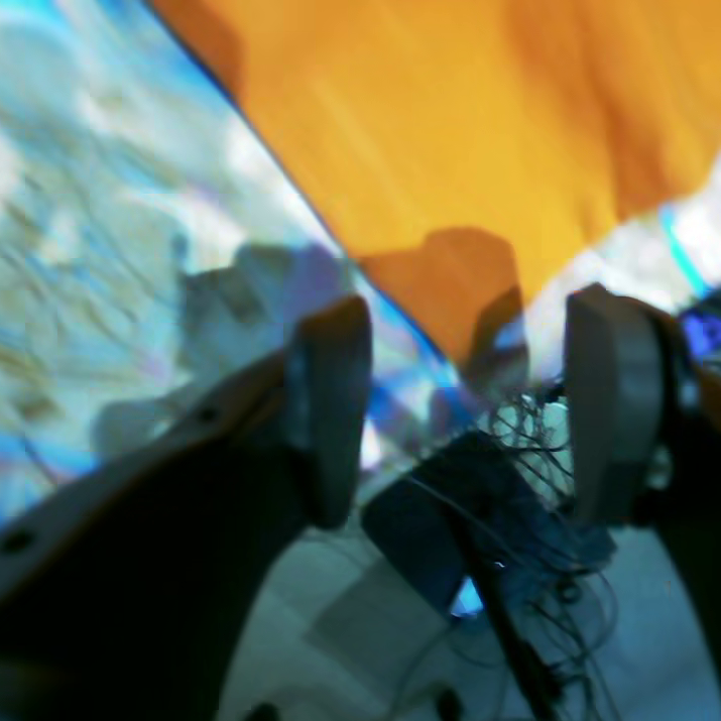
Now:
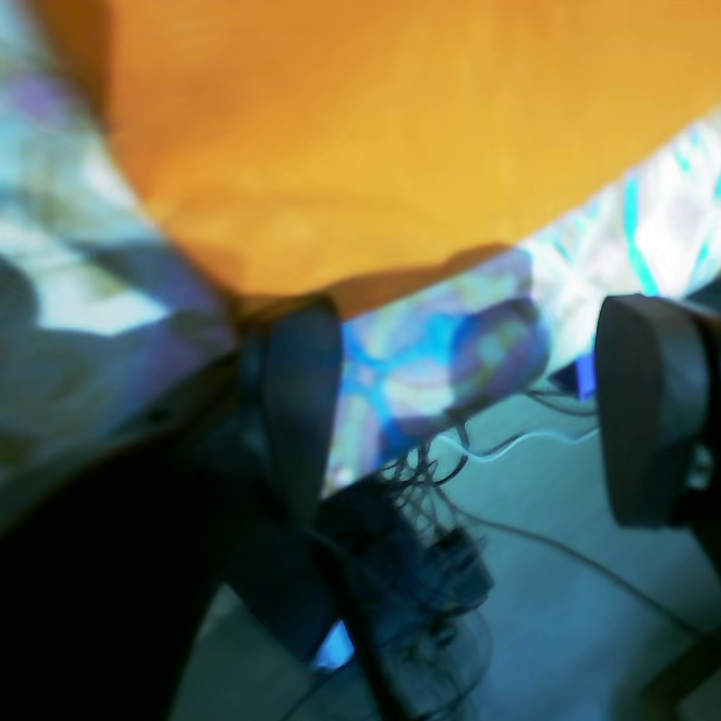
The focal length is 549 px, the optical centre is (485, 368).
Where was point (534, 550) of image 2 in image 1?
hidden
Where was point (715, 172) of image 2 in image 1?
out of view
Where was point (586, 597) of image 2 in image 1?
hidden
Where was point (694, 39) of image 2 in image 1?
out of view
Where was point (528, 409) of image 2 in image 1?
hidden
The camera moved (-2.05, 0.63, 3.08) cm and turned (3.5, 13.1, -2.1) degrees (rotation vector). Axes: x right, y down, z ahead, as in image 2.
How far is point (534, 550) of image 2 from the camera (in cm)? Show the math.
Same point in image 1: hidden, so can't triangulate
Estimated depth ≈ 121.1 cm
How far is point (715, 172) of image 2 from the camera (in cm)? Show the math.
Same point in image 1: out of view, so can't triangulate
Estimated depth ≈ 15.9 cm
